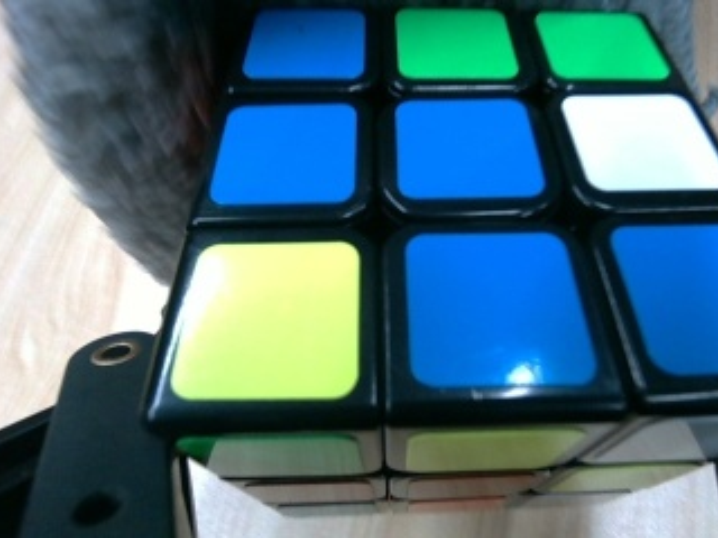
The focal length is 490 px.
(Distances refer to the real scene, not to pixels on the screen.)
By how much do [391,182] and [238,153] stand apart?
2.0 centimetres

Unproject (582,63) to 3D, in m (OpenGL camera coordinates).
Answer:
(0.034, 0.031, -0.071)

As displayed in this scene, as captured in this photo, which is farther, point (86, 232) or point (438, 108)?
point (86, 232)

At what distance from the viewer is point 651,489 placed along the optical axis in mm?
126

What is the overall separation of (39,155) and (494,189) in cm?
23.8

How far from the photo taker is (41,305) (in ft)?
0.641

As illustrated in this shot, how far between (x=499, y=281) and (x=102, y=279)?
0.596ft

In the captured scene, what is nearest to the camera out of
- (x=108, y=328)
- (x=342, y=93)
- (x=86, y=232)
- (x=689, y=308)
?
(x=689, y=308)

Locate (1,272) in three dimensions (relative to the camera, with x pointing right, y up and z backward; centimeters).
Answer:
(-14.4, -0.1, -20.6)

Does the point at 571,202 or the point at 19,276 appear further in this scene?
the point at 19,276

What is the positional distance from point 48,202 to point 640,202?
0.232m

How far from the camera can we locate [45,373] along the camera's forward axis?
183 mm

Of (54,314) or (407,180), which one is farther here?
(54,314)

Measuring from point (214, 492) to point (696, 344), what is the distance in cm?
14.5

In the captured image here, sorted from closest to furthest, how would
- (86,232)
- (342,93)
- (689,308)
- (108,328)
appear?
1. (689,308)
2. (342,93)
3. (108,328)
4. (86,232)

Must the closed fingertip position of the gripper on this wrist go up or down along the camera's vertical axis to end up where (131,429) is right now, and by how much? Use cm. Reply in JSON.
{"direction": "down", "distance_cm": 1.8}

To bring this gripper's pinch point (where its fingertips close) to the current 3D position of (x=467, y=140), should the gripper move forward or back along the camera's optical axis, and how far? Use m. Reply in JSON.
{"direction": "back", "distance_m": 0.047}

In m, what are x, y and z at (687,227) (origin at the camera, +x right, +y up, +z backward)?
(0.039, 0.005, -0.054)

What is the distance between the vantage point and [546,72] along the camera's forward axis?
0.069m

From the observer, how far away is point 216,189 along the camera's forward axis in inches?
2.44

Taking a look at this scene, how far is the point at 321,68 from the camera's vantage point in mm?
72

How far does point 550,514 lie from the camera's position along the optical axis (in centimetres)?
13.0

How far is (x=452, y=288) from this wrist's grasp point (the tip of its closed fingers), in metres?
0.058

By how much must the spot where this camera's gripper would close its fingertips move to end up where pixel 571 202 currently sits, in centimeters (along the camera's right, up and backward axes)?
(0.9, 1.0, 5.1)

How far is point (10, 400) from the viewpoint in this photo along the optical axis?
18.1 centimetres

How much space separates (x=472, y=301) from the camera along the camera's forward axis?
0.170ft

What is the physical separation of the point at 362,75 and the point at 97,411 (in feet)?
0.190
